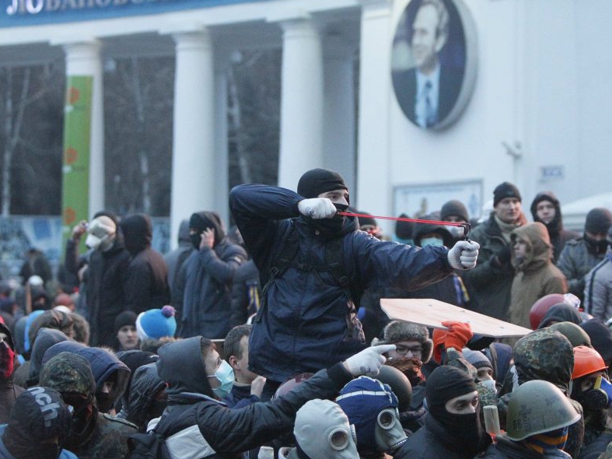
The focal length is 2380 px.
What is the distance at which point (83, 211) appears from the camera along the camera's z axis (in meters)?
52.8

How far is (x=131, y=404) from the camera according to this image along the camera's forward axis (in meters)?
12.9

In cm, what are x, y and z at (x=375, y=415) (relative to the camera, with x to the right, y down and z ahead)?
(30, 78, 1005)

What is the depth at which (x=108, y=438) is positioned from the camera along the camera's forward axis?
10970 mm

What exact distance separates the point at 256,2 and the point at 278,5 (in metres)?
1.01

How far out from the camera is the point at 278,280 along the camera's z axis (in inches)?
470

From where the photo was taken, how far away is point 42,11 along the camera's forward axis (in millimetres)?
55704

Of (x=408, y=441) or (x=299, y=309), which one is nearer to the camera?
(x=408, y=441)

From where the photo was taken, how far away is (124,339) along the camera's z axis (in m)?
19.2

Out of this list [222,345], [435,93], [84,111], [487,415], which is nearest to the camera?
[487,415]

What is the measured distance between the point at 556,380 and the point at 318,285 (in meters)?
1.93

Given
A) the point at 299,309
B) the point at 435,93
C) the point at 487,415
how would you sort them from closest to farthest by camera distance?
the point at 487,415, the point at 299,309, the point at 435,93

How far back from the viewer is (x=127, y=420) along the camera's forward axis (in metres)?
12.4

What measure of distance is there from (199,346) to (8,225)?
160 feet

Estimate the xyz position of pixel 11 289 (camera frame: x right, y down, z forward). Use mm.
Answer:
(-4980, 1005, 40265)

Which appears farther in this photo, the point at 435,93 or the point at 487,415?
the point at 435,93

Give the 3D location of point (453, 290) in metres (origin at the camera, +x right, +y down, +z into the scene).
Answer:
(1.18, 0.49, 19.02)

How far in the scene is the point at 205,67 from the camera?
169 ft

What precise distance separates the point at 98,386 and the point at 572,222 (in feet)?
70.6

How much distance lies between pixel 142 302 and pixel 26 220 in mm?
37593

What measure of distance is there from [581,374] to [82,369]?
7.61 ft

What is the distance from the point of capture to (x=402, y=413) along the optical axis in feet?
37.6

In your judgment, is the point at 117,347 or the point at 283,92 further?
the point at 283,92
